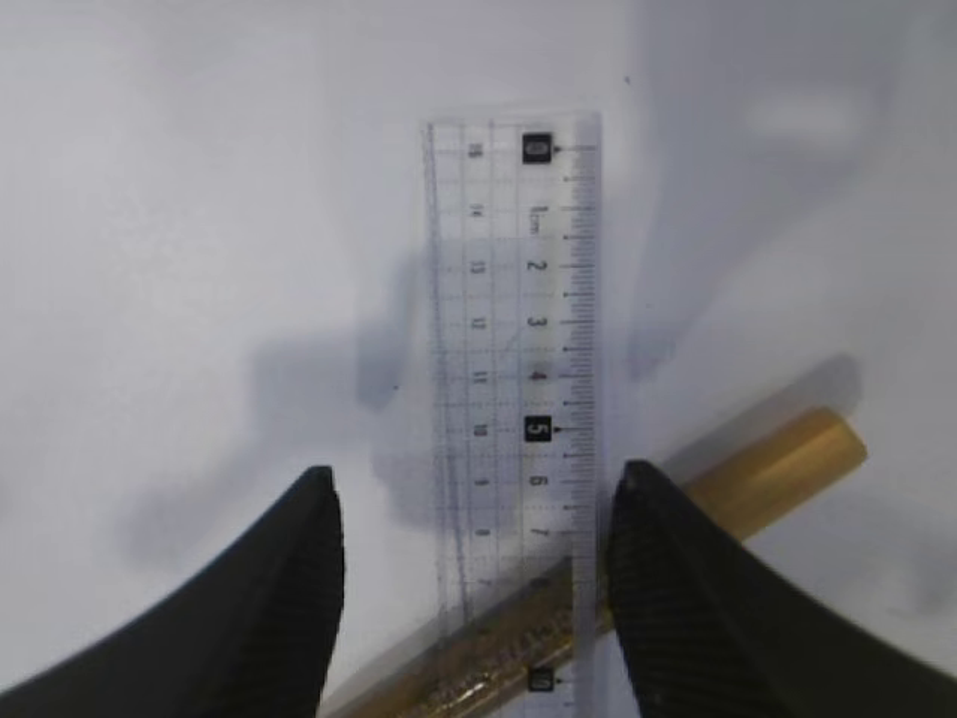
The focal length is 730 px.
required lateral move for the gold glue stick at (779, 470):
right
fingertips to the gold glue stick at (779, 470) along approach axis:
1.4 cm
